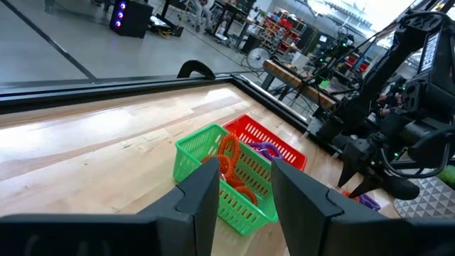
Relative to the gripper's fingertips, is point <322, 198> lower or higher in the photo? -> Lower
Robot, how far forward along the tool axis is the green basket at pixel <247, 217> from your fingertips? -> 12 centimeters
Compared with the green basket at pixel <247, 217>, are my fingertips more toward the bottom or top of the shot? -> Top
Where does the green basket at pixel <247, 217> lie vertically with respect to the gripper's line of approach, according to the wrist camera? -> Down: 13 centimeters
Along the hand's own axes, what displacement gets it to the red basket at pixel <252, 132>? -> Right: 3 centimeters, down: 11 centimeters, forward: 34 centimeters
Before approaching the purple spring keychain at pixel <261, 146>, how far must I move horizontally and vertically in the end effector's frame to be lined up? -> Right: 5 centimeters, down: 11 centimeters
